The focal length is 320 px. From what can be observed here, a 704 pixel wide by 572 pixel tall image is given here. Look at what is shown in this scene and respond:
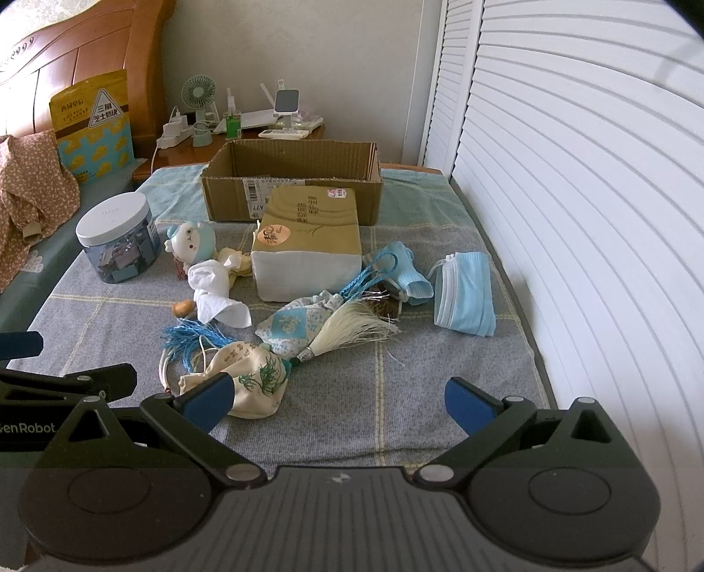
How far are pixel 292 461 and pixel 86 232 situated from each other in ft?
1.051

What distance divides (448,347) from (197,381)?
20.7cm

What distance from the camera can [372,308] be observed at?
27.7 centimetres

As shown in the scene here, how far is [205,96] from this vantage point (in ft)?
2.359

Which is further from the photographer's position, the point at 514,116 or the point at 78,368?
the point at 514,116

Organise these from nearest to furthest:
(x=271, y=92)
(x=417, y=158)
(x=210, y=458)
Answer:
(x=210, y=458)
(x=271, y=92)
(x=417, y=158)

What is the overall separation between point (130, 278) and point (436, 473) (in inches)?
15.21

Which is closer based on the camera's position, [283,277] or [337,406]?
[337,406]

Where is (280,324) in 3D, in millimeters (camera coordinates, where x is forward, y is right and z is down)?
(267, -50, 19)

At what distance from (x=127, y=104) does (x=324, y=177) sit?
2.434ft

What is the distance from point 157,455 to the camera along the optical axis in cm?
5.5

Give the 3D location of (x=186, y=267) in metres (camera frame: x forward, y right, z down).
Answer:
(0.326, -0.167, -0.036)

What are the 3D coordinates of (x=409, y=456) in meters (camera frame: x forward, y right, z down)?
(0.205, 0.047, 0.107)

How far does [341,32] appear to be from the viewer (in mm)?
759

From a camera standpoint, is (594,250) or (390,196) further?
(390,196)

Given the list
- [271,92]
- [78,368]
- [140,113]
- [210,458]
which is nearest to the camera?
[210,458]

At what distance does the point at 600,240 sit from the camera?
0.658 ft

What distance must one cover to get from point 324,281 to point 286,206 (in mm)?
93

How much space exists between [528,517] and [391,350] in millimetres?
236

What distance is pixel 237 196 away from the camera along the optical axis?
0.375 meters

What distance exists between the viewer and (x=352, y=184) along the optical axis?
36.2cm

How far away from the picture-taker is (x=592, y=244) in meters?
0.211

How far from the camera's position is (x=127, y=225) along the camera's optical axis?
0.957ft
